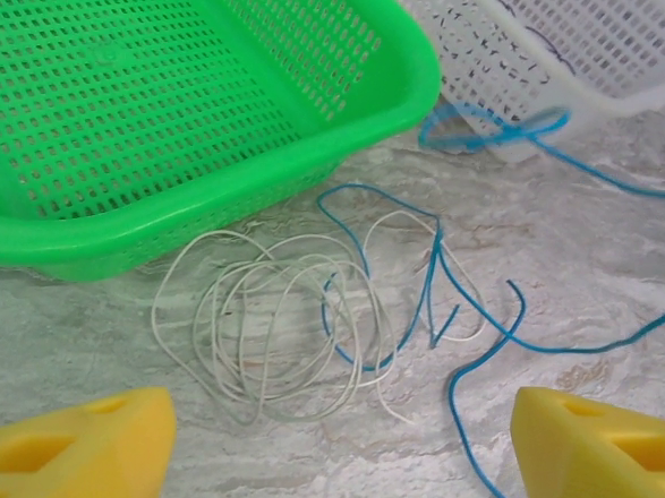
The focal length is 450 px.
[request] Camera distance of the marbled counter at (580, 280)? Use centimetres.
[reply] 33.6 centimetres from the camera.
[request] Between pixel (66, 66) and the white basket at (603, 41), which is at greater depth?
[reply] That's the white basket at (603, 41).
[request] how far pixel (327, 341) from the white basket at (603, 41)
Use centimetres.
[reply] That's roughly 44.1 centimetres.
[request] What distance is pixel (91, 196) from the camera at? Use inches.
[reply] Looks like 9.8 inches.
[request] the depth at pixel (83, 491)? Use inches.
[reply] 2.5 inches or so.
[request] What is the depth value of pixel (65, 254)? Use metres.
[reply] Close to 0.137 metres.
